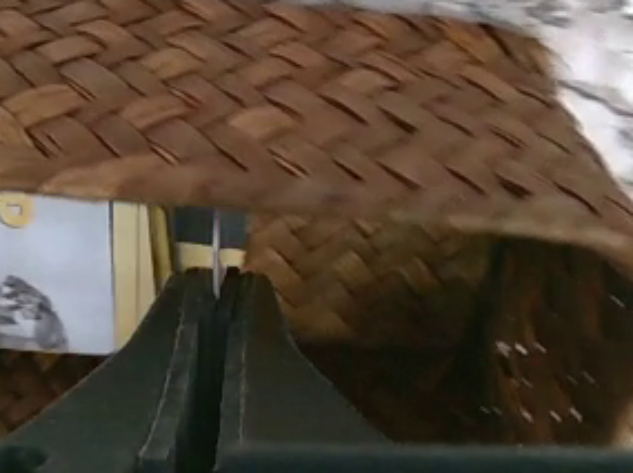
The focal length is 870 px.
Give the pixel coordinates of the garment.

garment not visible

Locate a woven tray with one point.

(98, 94)

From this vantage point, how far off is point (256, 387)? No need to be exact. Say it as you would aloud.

nine centimetres

